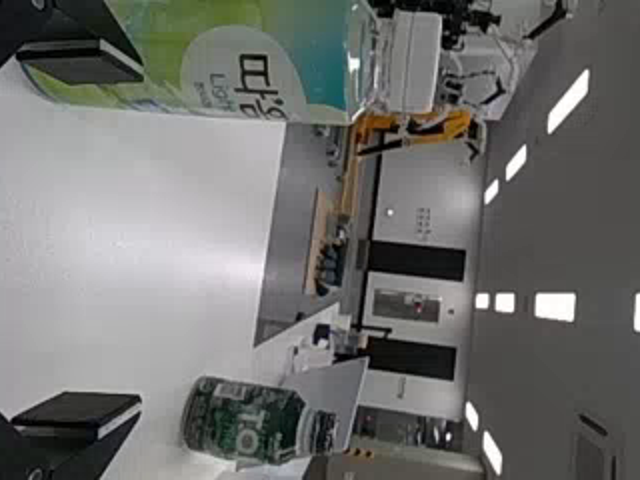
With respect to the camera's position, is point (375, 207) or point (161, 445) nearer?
point (161, 445)

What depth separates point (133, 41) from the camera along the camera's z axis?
192 mm

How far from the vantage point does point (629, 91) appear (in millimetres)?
3371

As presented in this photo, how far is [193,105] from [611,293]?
388.7 cm

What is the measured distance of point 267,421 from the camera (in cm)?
38.2

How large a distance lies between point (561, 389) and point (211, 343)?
4.31 metres

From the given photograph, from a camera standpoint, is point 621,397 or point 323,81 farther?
point 621,397

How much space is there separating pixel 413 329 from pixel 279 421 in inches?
287.48

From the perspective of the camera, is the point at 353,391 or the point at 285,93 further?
the point at 353,391

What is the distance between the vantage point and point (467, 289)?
23.769ft

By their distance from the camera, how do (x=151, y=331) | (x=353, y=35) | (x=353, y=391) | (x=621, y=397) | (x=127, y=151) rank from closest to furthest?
(x=353, y=35) → (x=127, y=151) → (x=151, y=331) → (x=353, y=391) → (x=621, y=397)

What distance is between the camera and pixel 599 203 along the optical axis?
3626mm

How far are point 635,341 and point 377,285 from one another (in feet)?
15.99

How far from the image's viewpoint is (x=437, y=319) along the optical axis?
23.931 feet

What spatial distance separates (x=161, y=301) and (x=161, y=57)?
206 millimetres

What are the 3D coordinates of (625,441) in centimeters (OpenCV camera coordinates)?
(208.7, 137.9, 279.5)

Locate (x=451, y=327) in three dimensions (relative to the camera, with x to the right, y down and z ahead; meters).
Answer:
(2.239, 1.483, 7.228)

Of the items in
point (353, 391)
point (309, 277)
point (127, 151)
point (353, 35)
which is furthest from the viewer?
point (309, 277)

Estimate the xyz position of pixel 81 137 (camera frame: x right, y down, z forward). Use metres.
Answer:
(-0.130, -0.056, 0.245)

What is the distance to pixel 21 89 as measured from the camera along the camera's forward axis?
0.677 ft

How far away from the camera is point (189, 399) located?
0.41 metres

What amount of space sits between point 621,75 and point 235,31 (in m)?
4.46

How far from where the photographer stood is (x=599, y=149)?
3.73 metres
